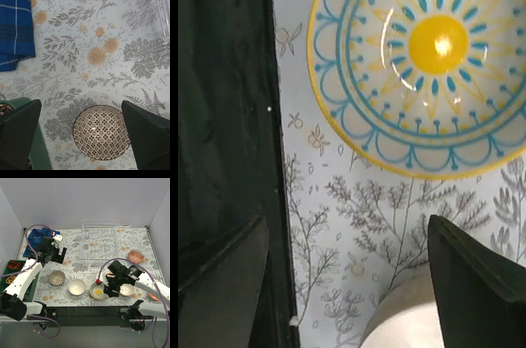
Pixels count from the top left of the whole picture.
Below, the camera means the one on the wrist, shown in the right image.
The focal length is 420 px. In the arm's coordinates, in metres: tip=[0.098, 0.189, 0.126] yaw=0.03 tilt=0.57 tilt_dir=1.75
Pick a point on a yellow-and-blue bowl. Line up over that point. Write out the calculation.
Yellow-and-blue bowl: pixel (448, 44)
Going straight down, the gripper lands at: (366, 144)
Error right in the image ≈ 0.044 m
Error up in the image ≈ 0.060 m
Image right, in the arm's axes = (cos(yaw), sin(yaw)) = (cos(0.03), sin(0.03)) = (1.000, 0.030)
Image up, in the arm's axes = (-sin(yaw), cos(yaw)) = (-0.030, 1.000)
Move = error right × image right + error up × image up = 0.044 × (1.000, 0.030) + 0.060 × (-0.030, 1.000) = (0.042, 0.061) m
Target = tip + move = (0.098, 0.189) + (0.042, 0.061) = (0.140, 0.250) m
Length of the move = √(0.042² + 0.061²) = 0.074 m
Already lined up (within 0.02 m)? 0.074 ≥ 0.02, so no
